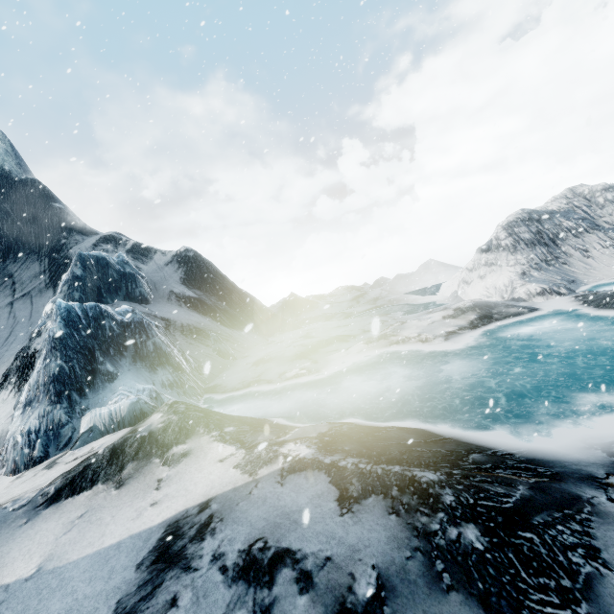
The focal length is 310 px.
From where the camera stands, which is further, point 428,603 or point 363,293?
point 363,293

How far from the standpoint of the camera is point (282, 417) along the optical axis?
9555 mm

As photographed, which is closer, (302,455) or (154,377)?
(302,455)

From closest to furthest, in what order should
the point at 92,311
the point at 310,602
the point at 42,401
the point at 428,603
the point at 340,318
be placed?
the point at 428,603 < the point at 310,602 < the point at 42,401 < the point at 92,311 < the point at 340,318

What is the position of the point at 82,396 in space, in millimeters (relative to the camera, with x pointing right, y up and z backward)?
(-8853, -3545, -12133)

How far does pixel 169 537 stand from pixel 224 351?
1588 cm

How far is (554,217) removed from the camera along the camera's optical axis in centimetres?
2098

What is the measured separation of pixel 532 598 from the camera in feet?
8.45

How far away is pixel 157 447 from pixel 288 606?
17.6 ft

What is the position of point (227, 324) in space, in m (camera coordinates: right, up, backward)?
(-6.24, -1.40, -24.20)

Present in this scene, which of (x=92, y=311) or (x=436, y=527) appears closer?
(x=436, y=527)

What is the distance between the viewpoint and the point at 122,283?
22547 millimetres

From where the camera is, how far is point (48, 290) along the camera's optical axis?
83.6ft

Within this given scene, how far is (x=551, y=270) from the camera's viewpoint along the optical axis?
17.8m

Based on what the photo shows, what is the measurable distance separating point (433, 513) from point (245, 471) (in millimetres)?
3211

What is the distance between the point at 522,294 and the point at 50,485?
19776 millimetres

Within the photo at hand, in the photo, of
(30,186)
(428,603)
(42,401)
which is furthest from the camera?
(30,186)

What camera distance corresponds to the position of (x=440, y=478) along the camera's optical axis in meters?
3.67

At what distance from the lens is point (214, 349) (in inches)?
781

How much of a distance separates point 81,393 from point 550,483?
48.3ft

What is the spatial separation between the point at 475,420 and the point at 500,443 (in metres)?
1.31

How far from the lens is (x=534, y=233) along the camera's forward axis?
19750 mm

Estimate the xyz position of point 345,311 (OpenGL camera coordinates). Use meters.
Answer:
(4.47, -0.50, -35.34)
